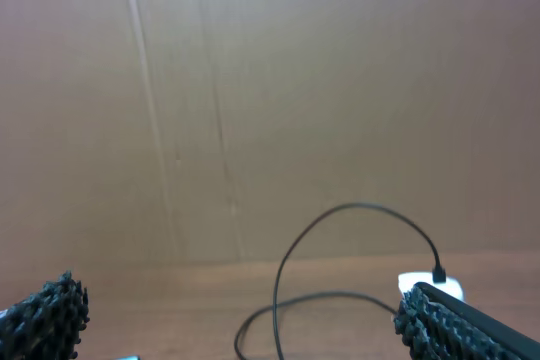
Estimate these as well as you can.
The small white oblong socket strip @ <450, 283> is positioned to the gripper's right.
The along-axis distance from the fingertips to the small white oblong socket strip @ <450, 283> works out to 24 centimetres.
